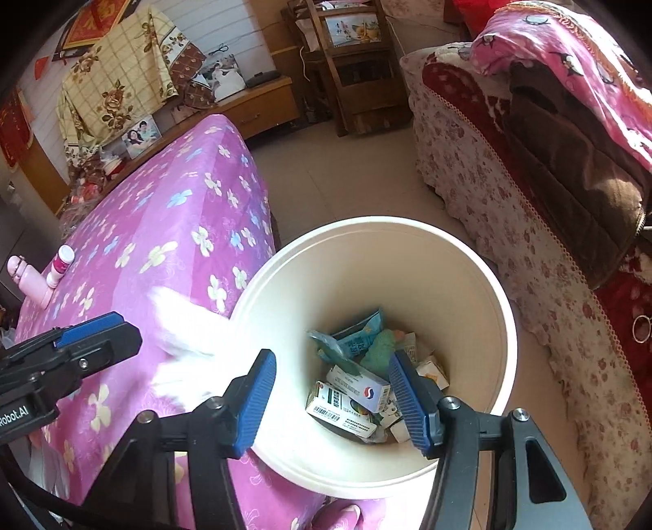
Straight-line distance, the pink flowered bed near 163,245 to the spot at 133,208?
about 22.5cm
How far off is the white crumpled tissue near 183,338 from whoever took this picture?
about 16.2cm
Give me the depth of the cream trash bucket near 481,277.
about 19.7cm
Between the white crumpled tissue near 183,338 and the cream trash bucket near 481,277, what's the distance?
about 25.3cm
